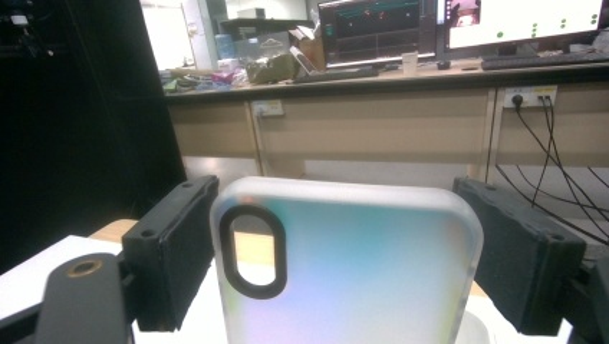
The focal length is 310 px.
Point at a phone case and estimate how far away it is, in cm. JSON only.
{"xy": [377, 247], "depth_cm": 8.0}
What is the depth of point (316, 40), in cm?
180.3
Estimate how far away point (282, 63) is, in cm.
174.7
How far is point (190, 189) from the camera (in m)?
0.092
